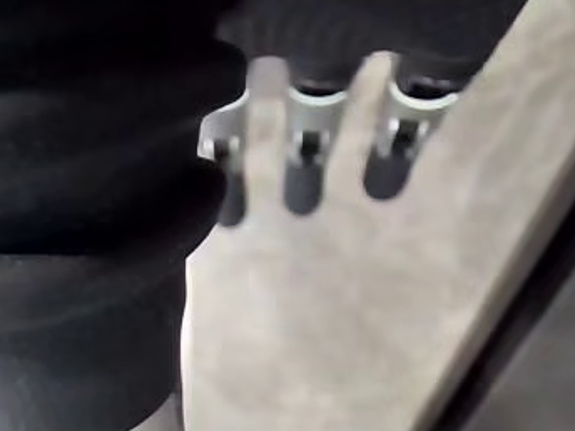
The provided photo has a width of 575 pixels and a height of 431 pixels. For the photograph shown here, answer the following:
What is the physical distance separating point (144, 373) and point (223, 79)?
46 mm

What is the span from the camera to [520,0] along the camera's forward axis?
0.082 metres

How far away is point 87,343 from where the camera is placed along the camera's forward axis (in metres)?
0.067

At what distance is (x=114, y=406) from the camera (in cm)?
7.5

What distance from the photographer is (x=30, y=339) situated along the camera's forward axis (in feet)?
0.205

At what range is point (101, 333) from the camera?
67 millimetres

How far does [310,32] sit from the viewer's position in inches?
3.13

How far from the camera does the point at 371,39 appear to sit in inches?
3.25

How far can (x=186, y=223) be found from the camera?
6.7 cm

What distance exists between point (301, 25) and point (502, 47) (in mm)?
91

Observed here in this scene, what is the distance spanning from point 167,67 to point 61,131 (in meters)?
0.014

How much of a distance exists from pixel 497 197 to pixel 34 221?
0.542 feet

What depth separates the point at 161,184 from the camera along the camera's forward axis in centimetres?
6.3

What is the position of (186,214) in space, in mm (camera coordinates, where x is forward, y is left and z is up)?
(67, 14, 0)

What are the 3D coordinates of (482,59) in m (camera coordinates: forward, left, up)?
(0.094, -0.035, 0.027)

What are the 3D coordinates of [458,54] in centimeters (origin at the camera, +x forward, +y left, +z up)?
(8.9, -2.9, 2.7)

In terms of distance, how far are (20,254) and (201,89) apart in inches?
1.13
